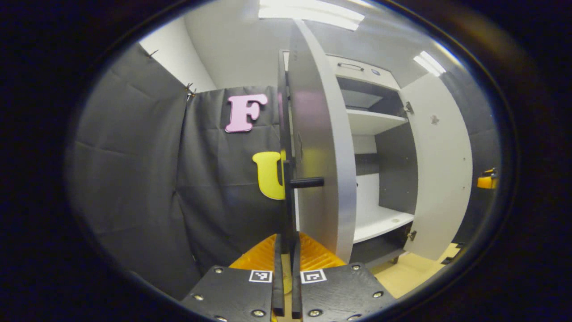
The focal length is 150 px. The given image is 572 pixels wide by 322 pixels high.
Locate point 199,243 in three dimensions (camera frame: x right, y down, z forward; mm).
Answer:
(-497, 529, 598)

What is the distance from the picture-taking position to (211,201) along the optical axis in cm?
61.9

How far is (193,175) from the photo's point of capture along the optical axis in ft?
2.051

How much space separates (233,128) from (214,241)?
2.262 feet

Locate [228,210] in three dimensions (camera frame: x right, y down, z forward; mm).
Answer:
(-265, 251, 597)

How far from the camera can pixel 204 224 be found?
608mm

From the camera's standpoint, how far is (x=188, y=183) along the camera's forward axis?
62.2 cm

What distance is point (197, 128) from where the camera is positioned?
63.8 centimetres

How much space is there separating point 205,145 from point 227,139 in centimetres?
12.4

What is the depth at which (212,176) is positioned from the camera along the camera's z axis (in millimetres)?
626

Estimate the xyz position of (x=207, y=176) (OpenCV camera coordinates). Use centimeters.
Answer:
(-38.1, 7.2, 62.5)

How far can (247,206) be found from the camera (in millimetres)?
602

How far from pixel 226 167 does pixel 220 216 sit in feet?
0.916

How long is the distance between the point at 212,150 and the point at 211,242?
0.576 metres

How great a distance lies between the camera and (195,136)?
25.03 inches

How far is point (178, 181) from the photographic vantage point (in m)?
0.620
